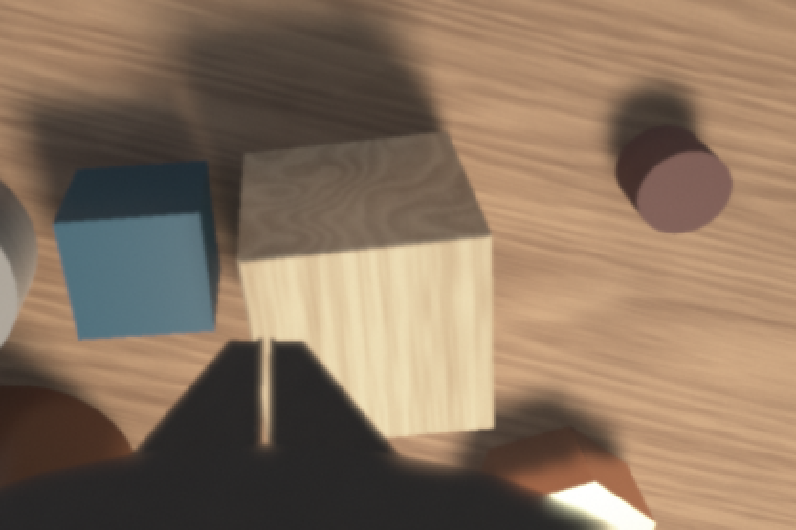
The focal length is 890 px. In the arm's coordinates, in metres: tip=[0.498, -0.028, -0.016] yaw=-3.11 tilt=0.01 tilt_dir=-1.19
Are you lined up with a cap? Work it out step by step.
Cap: at (674, 178)
Spot straight below the gripper: (268, 126)
Offset right in the picture ~ 0.085 m
Offset up in the picture ~ -0.006 m
Picture right, in the arm's axes = (cos(yaw), sin(yaw)) = (cos(-3.11), sin(-3.11)) = (-1.000, -0.032)
Picture up, in the arm's axes = (-sin(yaw), cos(yaw)) = (0.032, -1.000)
Move = offset right * picture right + offset up * picture up = 0.085 * (-1.000, -0.032) + (-0.006) * (0.032, -1.000) = (-0.085, 0.003) m
Target = tip + move = (0.498, -0.028) + (-0.085, 0.003) = (0.413, -0.025) m
Length of the move = sqrt((-0.085)**2 + 0.003**2) = 0.085 m
Lined up (within 0.02 m)? 0.085 >= 0.02, so no
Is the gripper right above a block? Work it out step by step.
Block: at (374, 276)
Spot straight below the gripper: (268, 126)
Offset right in the picture ~ 0.019 m
Offset up in the picture ~ -0.010 m
Picture right, in the arm's axes = (cos(yaw), sin(yaw)) = (cos(-3.11), sin(-3.11)) = (-1.000, -0.032)
Picture up, in the arm's axes = (-sin(yaw), cos(yaw)) = (0.032, -1.000)
Move = offset right * picture right + offset up * picture up = 0.019 * (-1.000, -0.032) + (-0.010) * (0.032, -1.000) = (-0.019, 0.009) m
Target = tip + move = (0.498, -0.028) + (-0.019, 0.009) = (0.479, -0.019) m
Length of the move = sqrt((-0.019)**2 + 0.009**2) = 0.021 m
Lined up (within 0.02 m)? 0.021 >= 0.02, so no
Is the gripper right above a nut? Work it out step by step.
Nut: at (573, 475)
Spot straight below the gripper: (268, 126)
Offset right in the picture ~ 0.075 m
Offset up in the picture ~ -0.086 m
Picture right, in the arm's axes = (cos(yaw), sin(yaw)) = (cos(-3.11), sin(-3.11)) = (-1.000, -0.032)
Picture up, in the arm's axes = (-sin(yaw), cos(yaw)) = (0.032, -1.000)
Move = offset right * picture right + offset up * picture up = 0.075 * (-1.000, -0.032) + (-0.086) * (0.032, -1.000) = (-0.078, 0.084) m
Target = tip + move = (0.498, -0.028) + (-0.078, 0.084) = (0.420, 0.056) m
Length of the move = sqrt((-0.078)**2 + 0.084**2) = 0.115 m
Lined up (within 0.02 m)? 0.115 >= 0.02, so no
